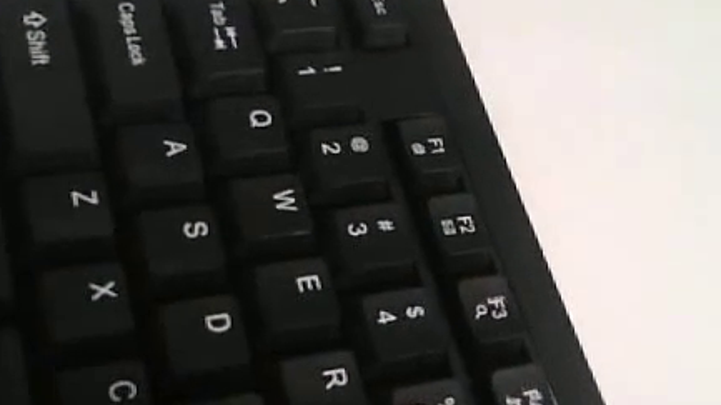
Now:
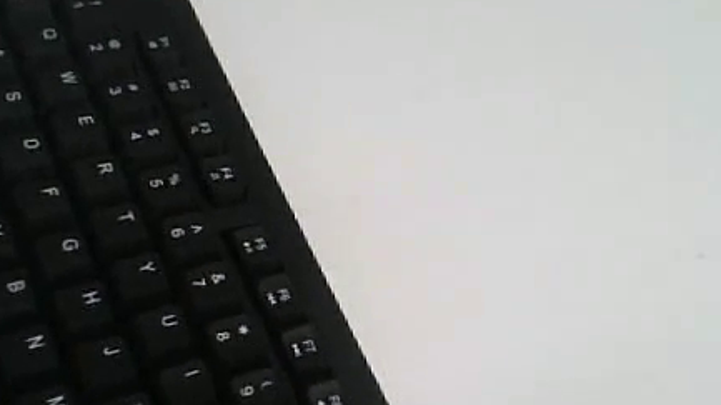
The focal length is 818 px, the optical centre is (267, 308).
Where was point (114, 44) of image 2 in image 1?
[356, 143]
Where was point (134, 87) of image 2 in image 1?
[383, 224]
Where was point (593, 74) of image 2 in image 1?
out of view
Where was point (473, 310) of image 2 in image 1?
out of view
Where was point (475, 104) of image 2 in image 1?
out of view
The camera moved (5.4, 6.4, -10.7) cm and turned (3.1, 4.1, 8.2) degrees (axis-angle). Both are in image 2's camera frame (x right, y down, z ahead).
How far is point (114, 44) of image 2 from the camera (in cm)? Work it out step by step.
Match in image 1: (356, 143)
Lens distortion: small
Corrected for the turn = (356, 143) rotated by (-3.1, -4.1, -8.2) degrees = (276, 182)
Parallax in x = 276 − 114 = 162 px
Pixels from centre = 276 − 267 = 9 px
Depth = (focal length × move right − pixels from centre × move ahead) / parallax = (818 × 5.4 − 9 × (-10.7)) / 162 = (4417.2 − (-96.3)) / 162 = 4513.5 / 162 = 27.9 cm
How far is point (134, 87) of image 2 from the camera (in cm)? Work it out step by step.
Match in image 1: (383, 224)
Lens distortion: small
Corrected for the turn = (383, 224) rotated by (-3.1, -4.1, -8.2) degrees = (314, 257)
Parallax in x = 314 − 134 = 180 px
Pixels from centre = 314 − 267 = 47 px
Depth = (focal length × move right − pixels from centre × move ahead) / parallax = (818 × 5.4 − 47 × (-10.7)) / 180 = (4417.2 − (-502.9)) / 180 = 4920.1 / 180 = 27.3 cm
